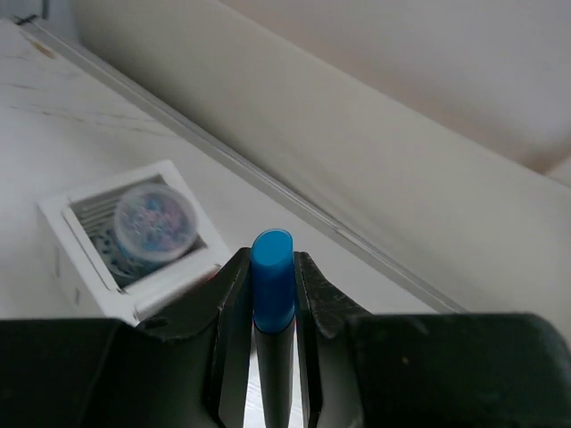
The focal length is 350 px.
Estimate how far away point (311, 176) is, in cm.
52.5
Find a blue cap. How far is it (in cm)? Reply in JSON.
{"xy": [272, 249], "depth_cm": 13.1}
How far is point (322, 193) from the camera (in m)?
0.54
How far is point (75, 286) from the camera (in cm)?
26.3
